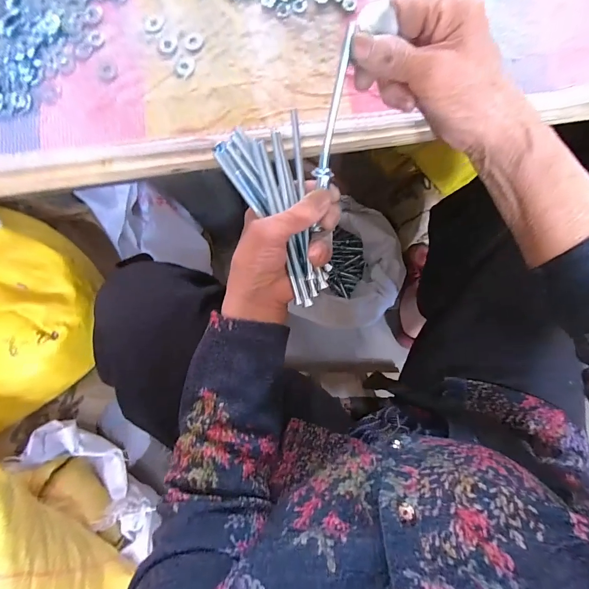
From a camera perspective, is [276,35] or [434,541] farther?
[276,35]

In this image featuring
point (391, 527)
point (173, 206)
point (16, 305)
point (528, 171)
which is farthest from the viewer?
point (173, 206)

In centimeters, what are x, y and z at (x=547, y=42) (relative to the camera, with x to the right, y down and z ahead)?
(24.3, -24.2, 32.6)

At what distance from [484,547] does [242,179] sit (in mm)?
304

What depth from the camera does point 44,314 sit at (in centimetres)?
40.9

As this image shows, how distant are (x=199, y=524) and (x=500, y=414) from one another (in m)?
0.312

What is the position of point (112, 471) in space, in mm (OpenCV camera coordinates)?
(-269, 261, 501)

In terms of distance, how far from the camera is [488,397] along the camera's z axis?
0.370 metres

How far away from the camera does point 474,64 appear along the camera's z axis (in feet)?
0.699

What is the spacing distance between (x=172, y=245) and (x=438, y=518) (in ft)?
1.786

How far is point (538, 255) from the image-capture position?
0.858 feet

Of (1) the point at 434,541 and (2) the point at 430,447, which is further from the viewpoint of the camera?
(2) the point at 430,447

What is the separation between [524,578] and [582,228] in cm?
21.6

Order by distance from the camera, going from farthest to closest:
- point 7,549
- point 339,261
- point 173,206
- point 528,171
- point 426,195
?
1. point 339,261
2. point 426,195
3. point 173,206
4. point 7,549
5. point 528,171

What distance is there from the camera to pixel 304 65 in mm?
337

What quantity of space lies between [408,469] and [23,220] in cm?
52.9

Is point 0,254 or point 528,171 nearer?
point 528,171

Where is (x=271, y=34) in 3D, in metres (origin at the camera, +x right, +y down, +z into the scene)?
(-0.023, -0.262, 0.343)

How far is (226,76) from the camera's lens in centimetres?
33.9

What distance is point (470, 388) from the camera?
1.253 feet

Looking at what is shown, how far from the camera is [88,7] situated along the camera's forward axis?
350mm

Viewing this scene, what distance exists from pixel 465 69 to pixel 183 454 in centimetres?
36.4

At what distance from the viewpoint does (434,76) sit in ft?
0.712
